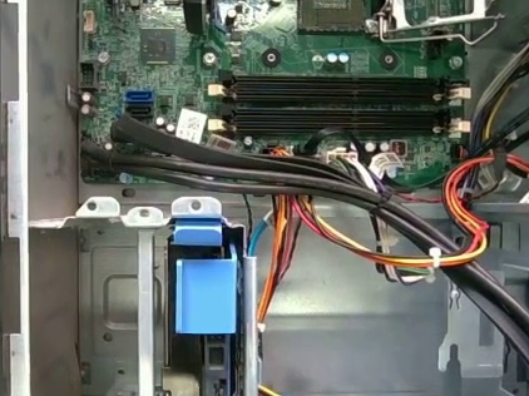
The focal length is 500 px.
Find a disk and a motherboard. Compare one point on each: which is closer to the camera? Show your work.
Disk: pixel (203, 295), depth ≈ 17.3 cm
Motherboard: pixel (297, 25), depth ≈ 31.0 cm
Compare the depths: 17.3 < 31.0
Answer: disk
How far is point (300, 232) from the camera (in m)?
0.33
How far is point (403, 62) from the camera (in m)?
0.31
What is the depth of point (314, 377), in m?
0.33
